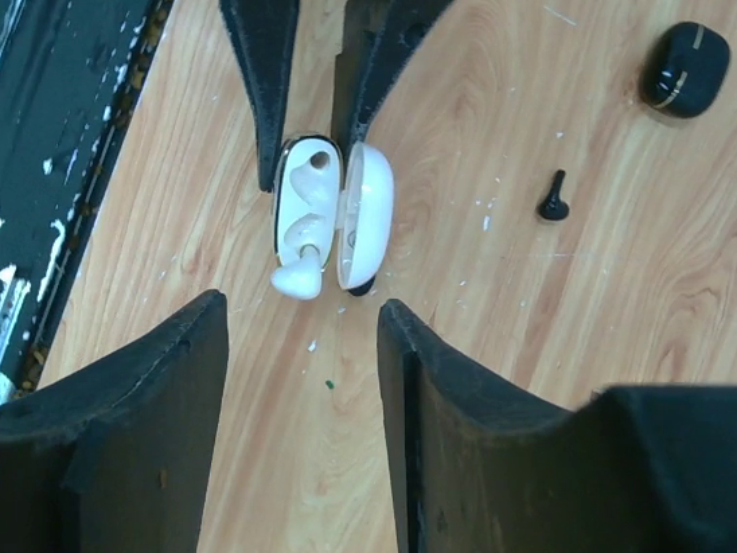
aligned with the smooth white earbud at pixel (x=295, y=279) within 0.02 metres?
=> Nope
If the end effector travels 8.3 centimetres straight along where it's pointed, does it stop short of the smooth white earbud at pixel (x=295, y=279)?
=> Nope
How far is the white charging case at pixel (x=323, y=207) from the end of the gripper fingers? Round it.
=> Approx. 0.07 metres
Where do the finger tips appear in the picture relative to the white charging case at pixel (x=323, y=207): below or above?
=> Below
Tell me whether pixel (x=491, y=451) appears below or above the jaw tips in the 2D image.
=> Below
